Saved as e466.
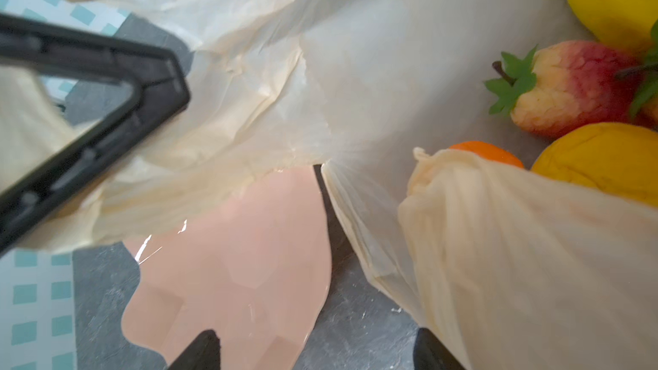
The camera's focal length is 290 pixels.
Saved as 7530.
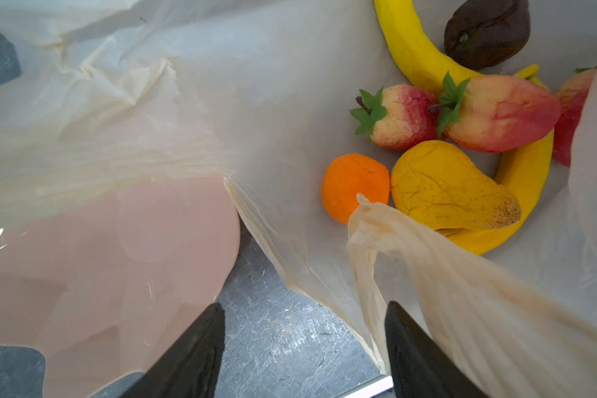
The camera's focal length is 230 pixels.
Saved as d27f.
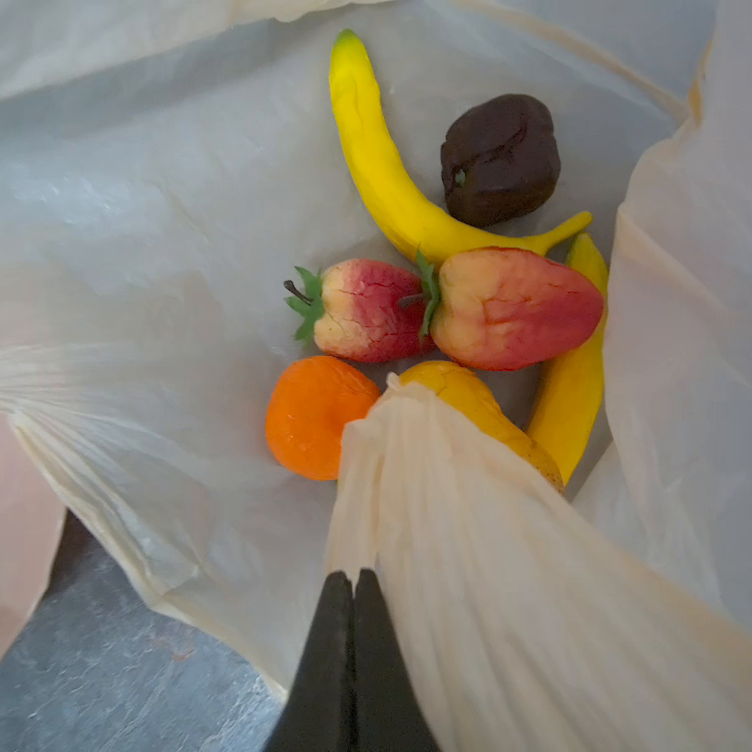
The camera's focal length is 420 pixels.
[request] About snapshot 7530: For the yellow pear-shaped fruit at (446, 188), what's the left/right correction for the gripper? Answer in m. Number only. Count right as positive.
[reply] 0.102
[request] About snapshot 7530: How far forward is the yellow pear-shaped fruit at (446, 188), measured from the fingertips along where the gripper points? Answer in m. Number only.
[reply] 0.084
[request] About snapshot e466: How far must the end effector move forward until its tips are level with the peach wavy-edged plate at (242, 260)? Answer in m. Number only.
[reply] 0.179
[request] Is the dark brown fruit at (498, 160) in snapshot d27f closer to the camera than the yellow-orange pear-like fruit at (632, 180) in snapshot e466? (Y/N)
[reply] N
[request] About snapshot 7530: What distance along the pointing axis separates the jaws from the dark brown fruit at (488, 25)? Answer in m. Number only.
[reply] 0.155
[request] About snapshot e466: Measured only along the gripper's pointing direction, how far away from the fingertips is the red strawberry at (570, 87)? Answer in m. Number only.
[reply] 0.089
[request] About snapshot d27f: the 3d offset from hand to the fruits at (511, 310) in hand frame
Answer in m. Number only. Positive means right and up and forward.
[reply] (0.071, 0.023, 0.113)
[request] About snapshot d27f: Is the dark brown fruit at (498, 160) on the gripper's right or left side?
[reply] right
